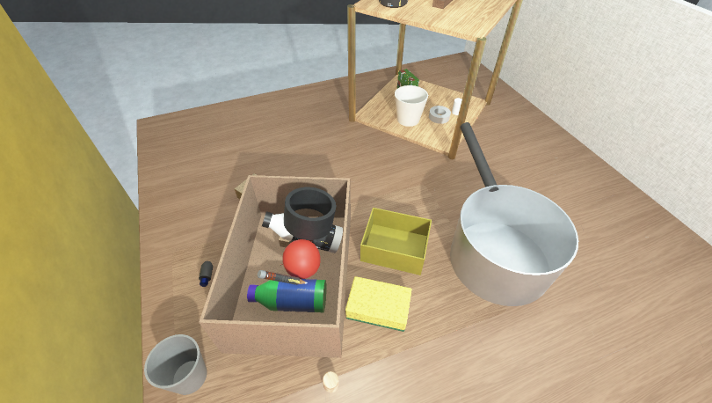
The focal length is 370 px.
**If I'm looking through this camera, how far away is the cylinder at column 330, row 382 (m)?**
Roughly 0.566 m.

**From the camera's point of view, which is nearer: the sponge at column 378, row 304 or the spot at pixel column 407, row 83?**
The sponge at column 378, row 304.

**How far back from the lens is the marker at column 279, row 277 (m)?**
Roughly 0.599 m.

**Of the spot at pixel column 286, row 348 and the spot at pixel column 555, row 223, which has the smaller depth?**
The spot at pixel column 286, row 348.

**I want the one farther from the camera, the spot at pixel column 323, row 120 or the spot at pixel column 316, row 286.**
The spot at pixel column 323, row 120.

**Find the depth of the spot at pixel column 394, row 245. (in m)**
Roughly 0.760 m.

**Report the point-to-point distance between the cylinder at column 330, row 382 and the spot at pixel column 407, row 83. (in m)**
Roughly 0.789 m.

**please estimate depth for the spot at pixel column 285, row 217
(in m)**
Roughly 0.663 m.

